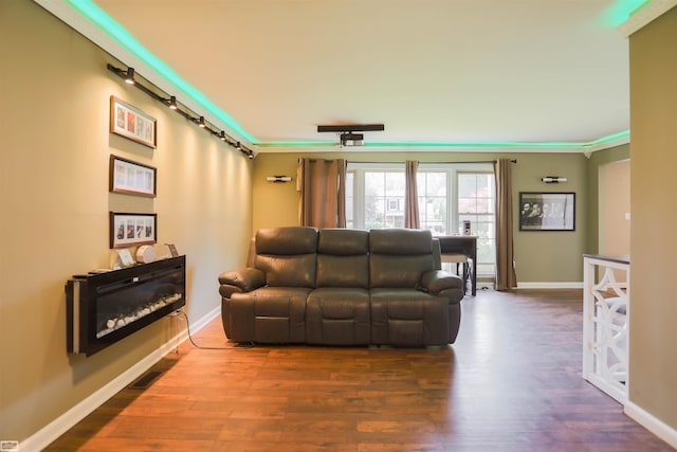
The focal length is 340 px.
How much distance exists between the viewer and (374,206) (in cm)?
592

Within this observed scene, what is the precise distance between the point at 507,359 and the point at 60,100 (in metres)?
3.63

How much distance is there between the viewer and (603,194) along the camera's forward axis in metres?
5.52

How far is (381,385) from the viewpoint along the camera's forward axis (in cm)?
239

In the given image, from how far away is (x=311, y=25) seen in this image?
2211 millimetres

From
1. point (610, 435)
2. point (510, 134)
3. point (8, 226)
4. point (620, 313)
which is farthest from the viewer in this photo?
point (510, 134)

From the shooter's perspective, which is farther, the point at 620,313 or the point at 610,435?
the point at 620,313

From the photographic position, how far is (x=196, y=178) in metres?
3.54

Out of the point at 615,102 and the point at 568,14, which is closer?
the point at 568,14

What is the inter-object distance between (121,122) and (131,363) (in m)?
1.75

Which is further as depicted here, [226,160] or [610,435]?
[226,160]

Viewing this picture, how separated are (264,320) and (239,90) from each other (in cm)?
224

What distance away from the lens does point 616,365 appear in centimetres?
225

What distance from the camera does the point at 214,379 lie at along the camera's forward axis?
98.0 inches

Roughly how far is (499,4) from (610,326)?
223cm

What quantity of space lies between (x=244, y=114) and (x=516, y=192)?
15.1ft

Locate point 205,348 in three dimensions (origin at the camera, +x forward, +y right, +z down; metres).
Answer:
(3.09, -1.22, 1.13)

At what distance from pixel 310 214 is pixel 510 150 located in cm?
359

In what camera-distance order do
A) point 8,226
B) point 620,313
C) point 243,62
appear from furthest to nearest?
point 243,62 → point 620,313 → point 8,226

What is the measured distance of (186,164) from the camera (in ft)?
11.0

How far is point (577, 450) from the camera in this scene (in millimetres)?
1730

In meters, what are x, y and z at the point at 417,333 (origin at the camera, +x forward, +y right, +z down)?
(3.05, 0.72, 0.98)

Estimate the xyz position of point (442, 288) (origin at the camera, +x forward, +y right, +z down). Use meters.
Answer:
(3.11, 0.96, 0.58)
